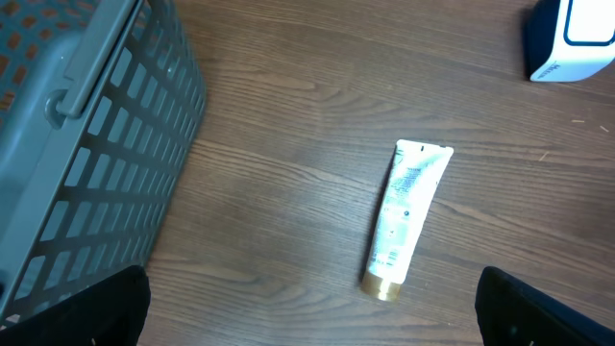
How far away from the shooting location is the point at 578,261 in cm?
43.4

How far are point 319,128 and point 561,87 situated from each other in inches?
14.77

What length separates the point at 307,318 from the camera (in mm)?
416

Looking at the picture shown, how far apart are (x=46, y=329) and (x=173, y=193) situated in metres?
0.392

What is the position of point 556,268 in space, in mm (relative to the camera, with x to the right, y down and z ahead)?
(347, 132, 432)

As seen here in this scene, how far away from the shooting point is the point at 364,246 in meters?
0.430

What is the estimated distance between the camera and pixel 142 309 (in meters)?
0.092

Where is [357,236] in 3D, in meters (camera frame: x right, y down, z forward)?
(0.067, 0.087, 0.432)

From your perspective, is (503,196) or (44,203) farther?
(503,196)

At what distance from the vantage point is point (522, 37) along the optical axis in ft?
1.573

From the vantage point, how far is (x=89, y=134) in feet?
0.673

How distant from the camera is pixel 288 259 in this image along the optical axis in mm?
426

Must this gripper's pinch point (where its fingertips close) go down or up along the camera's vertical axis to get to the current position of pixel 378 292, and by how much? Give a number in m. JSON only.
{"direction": "down", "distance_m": 0.112}

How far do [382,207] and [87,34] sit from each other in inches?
13.82

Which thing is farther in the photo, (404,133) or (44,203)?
(404,133)

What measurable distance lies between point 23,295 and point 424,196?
392 mm

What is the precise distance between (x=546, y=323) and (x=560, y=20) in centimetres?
50.1

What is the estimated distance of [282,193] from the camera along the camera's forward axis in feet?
1.437

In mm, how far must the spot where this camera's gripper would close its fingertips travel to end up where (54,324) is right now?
60

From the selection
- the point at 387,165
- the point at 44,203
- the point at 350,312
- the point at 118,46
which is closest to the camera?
the point at 44,203

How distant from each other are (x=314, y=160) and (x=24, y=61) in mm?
410

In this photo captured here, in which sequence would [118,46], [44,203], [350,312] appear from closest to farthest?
[44,203] → [118,46] → [350,312]

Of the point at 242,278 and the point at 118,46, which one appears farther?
the point at 242,278

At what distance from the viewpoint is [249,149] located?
0.446 m

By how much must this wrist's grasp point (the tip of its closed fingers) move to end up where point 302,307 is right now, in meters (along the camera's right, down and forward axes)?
(-0.008, 0.145, 0.323)

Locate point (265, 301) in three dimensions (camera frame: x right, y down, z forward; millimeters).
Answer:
(-58, 171, 418)

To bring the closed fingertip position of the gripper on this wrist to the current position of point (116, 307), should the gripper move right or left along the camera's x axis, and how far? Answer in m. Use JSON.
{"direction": "left", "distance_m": 0.048}
